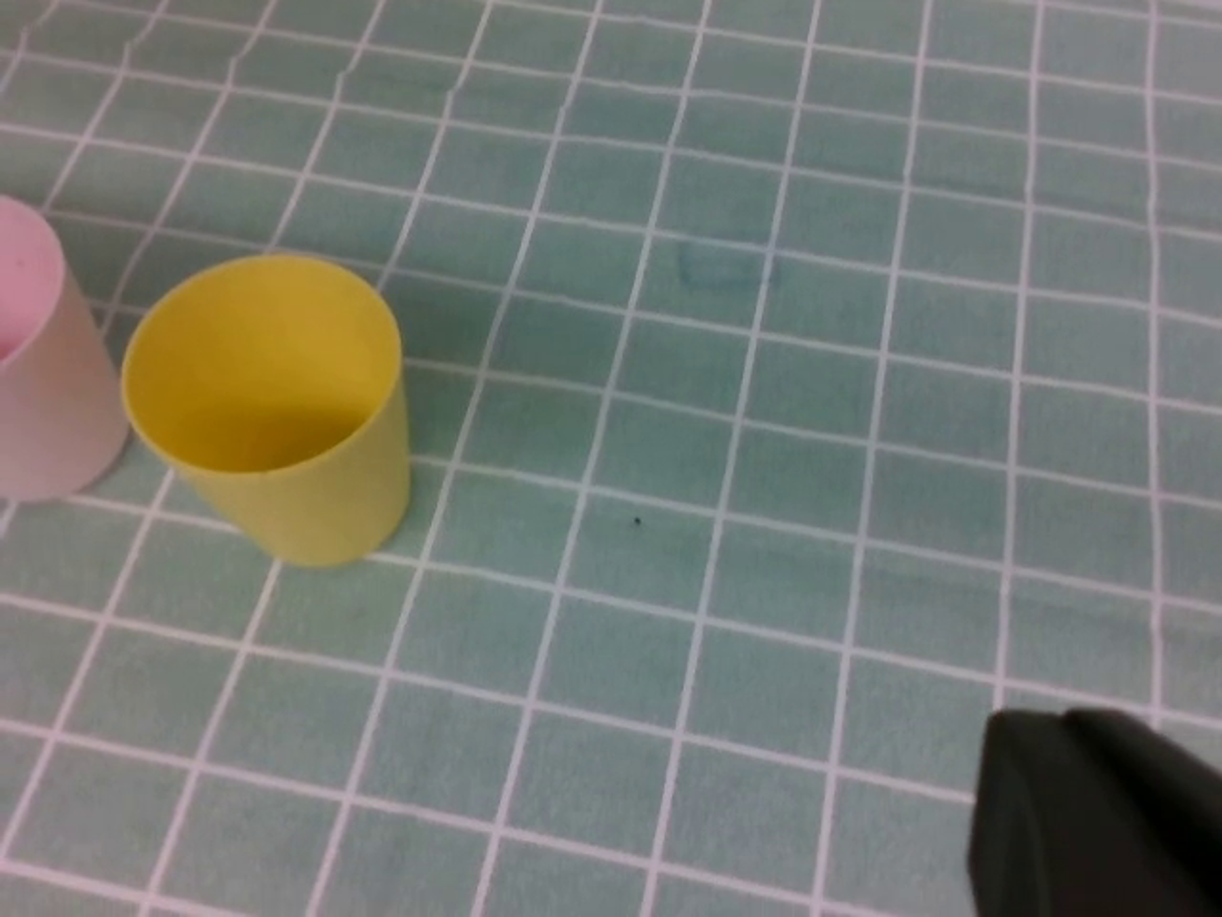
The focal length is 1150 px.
How wide does the yellow cup measure? Use mm. 99 millimetres
Camera-to-yellow cup range? Use mm. 378 millimetres
